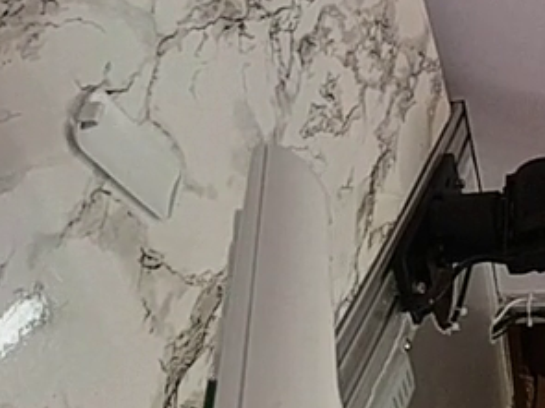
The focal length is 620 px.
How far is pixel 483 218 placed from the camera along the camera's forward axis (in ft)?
1.645

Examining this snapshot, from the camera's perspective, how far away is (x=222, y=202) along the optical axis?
292mm

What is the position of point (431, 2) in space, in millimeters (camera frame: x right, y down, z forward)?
(178, -224, 657)

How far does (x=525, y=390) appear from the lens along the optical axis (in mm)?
2192

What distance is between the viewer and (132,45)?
0.244 m

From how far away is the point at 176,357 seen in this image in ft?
0.839

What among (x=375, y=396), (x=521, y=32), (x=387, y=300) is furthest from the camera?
(x=521, y=32)

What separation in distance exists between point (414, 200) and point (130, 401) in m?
0.353

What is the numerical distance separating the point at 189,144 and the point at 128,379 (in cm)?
10.5

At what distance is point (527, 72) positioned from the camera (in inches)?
25.59

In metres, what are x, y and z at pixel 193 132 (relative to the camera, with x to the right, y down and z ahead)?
(-0.036, -0.032, 0.277)

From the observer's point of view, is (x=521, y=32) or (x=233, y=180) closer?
(x=233, y=180)

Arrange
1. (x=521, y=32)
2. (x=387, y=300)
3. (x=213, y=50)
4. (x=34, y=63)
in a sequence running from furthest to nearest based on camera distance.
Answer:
1. (x=521, y=32)
2. (x=387, y=300)
3. (x=213, y=50)
4. (x=34, y=63)

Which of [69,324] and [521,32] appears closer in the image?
[69,324]

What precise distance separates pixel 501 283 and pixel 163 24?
0.652 meters

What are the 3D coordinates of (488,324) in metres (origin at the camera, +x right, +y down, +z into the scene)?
(0.269, 0.152, 0.741)

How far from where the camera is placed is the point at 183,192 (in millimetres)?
268

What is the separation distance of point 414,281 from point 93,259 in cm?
32.3

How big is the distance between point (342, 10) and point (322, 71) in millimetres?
67

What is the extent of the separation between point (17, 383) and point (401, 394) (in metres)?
0.347

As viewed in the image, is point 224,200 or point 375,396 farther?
point 375,396

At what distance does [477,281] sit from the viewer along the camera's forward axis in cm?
70.5

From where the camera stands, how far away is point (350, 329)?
0.403 meters
